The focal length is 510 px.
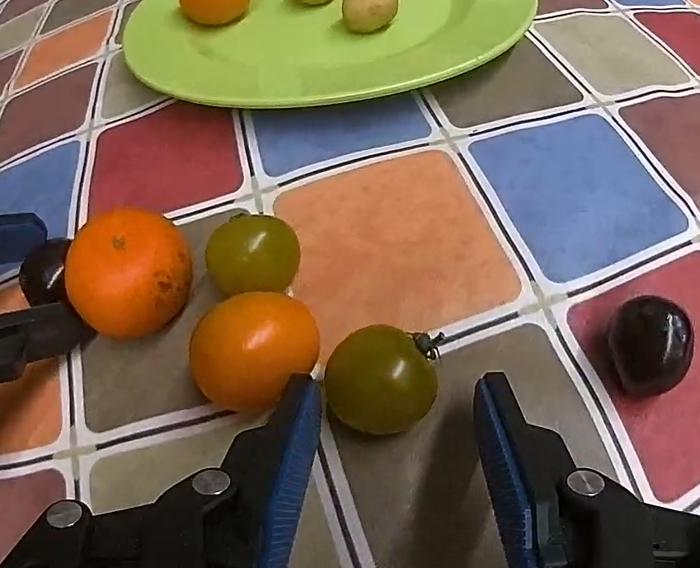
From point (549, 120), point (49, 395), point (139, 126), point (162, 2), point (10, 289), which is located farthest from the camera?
point (162, 2)

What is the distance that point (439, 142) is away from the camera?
0.187 m

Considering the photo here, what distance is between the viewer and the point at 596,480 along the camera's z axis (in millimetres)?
74

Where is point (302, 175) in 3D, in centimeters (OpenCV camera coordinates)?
(-1.8, -4.0, 18.3)

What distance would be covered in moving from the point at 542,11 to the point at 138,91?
0.222m

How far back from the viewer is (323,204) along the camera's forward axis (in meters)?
0.175

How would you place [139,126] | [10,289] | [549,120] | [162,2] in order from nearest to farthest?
1. [10,289]
2. [549,120]
3. [139,126]
4. [162,2]

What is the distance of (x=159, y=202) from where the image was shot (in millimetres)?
184

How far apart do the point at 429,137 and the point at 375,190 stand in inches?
1.37

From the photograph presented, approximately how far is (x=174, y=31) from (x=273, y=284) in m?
0.175

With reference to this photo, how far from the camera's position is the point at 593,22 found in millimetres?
232

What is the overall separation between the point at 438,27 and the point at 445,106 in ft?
0.185

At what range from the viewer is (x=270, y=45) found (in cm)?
22.8

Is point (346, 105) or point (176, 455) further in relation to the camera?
point (346, 105)

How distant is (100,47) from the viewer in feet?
0.860

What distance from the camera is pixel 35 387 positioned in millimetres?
147

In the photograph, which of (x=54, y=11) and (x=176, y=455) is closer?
(x=176, y=455)

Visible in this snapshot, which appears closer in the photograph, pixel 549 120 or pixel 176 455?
pixel 176 455

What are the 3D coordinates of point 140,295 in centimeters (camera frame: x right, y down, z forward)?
(-5.9, 0.4, 13.5)

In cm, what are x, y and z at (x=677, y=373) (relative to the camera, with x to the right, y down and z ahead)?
(8.5, 2.5, 11.2)

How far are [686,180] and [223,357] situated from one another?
181mm

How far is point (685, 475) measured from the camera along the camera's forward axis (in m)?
0.113

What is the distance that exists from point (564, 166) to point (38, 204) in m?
0.219
